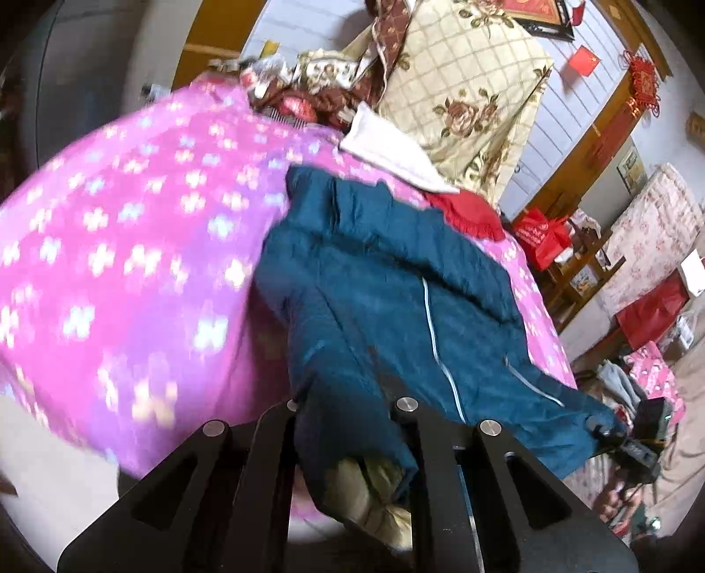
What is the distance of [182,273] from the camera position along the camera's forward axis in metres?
0.274

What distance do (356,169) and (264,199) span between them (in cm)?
38.4

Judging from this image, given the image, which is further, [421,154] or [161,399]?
[421,154]

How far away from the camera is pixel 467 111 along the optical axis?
35.65 inches

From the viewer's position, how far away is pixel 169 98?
1.601ft

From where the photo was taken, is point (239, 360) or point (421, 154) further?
point (421, 154)

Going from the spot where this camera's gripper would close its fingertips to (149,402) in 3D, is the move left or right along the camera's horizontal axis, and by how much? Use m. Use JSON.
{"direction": "left", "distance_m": 0.177}

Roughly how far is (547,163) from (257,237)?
165.5 cm

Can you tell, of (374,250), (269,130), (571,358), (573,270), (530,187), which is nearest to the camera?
(374,250)

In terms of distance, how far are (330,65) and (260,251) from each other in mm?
943

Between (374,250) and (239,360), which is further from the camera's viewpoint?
(374,250)

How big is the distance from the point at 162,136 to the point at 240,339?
49.5 cm

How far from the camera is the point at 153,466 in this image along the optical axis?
14.2 centimetres

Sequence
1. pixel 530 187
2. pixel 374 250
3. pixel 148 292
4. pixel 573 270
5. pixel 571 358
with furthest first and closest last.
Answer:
pixel 571 358 > pixel 530 187 > pixel 573 270 > pixel 374 250 > pixel 148 292

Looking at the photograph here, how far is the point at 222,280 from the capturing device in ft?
0.977

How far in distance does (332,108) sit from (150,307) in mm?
941

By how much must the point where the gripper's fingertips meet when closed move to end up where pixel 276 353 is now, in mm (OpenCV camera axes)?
(-76, 35, 146)

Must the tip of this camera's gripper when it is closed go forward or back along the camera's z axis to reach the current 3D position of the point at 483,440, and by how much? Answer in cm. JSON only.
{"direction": "back", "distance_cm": 6.9}

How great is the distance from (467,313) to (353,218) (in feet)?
0.811

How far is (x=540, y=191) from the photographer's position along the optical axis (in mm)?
1277

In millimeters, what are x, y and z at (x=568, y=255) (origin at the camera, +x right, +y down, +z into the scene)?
(1274, -191, 1188)

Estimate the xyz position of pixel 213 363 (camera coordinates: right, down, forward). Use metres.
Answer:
(-0.132, 0.073, 0.233)

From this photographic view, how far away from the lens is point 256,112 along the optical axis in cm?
78.7

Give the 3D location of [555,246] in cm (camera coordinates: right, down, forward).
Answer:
(116.9, -23.8, 119.3)

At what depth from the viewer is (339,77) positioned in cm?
83.3

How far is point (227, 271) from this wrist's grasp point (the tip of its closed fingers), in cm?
23.8

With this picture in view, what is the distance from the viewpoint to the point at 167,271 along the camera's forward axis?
0.265 metres
